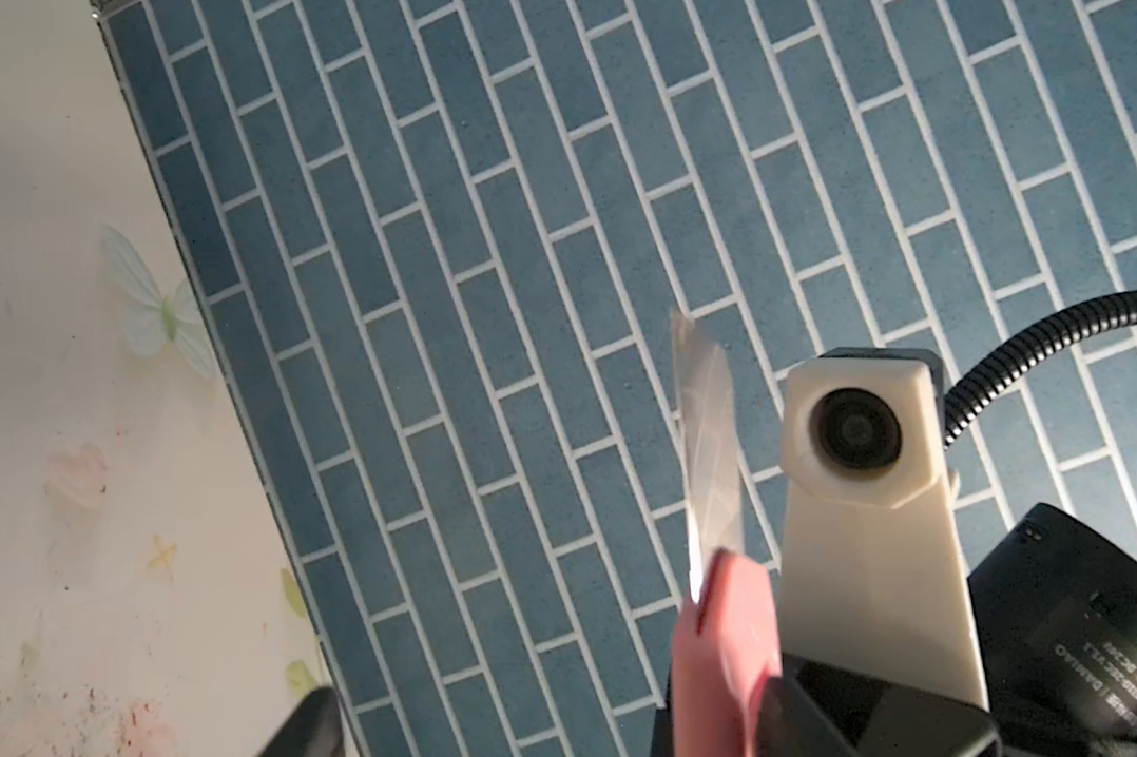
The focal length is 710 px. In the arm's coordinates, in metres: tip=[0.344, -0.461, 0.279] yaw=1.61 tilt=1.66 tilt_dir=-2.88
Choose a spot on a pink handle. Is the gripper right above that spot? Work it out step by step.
Pink handle: pixel (721, 704)
Spot straight below the gripper: left of the image
Gap right in the image ≈ 0.012 m
Gap up in the image ≈ 0.004 m
Image right, in the arm's axes = (cos(yaw), sin(yaw)) = (cos(1.61), sin(1.61)) = (-0.039, 0.999)
Image up, in the arm's axes = (-sin(yaw), cos(yaw)) = (-0.999, -0.039)
Move = gap right × image right + gap up × image up = 0.012 × (-0.039, 0.999) + 0.004 × (-0.999, -0.039) = (-0.004, 0.012) m
Goal = tip + move = (0.344, -0.461) + (-0.004, 0.012) = (0.340, -0.449) m
Distance to move = √((-0.004)² + 0.012²) = 0.013 m
Lined up (within 0.02 m)? 0.013 < 0.02, so yes
